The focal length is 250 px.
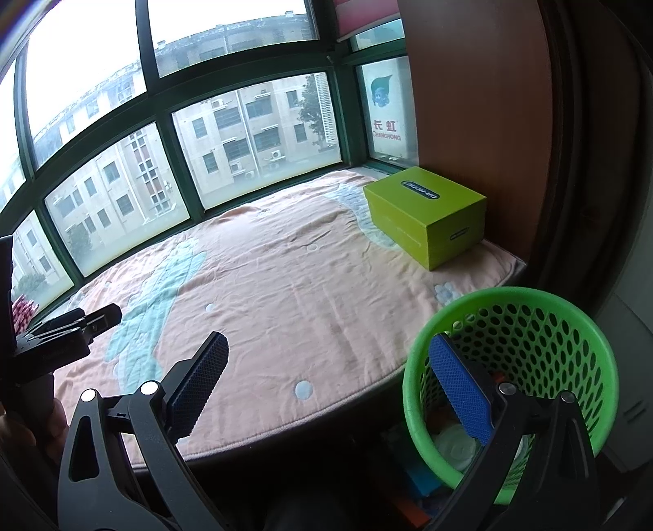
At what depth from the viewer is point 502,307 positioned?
11.01 inches

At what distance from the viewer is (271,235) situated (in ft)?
1.916

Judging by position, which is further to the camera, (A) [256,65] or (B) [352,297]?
(A) [256,65]

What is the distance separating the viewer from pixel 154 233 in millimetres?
746

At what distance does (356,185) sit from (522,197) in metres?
0.504

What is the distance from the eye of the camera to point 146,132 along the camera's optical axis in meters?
0.566

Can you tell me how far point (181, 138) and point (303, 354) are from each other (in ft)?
2.484

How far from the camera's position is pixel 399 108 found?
0.884m

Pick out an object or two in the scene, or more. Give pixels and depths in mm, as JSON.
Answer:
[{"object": "green perforated basket", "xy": [531, 311], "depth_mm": 257}]

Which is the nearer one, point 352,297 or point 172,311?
point 352,297

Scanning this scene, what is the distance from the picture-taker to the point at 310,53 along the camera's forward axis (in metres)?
0.625

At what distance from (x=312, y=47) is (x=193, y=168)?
0.581 metres

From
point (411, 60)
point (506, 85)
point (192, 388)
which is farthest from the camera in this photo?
point (411, 60)

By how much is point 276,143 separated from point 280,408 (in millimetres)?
815

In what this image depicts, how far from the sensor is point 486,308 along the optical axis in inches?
11.21

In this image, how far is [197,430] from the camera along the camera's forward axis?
0.229 metres

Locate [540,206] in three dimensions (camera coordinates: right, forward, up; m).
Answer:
(0.323, 0.276, 0.087)

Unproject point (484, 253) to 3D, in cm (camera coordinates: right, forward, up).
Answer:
(26.7, 37.4, 1.8)
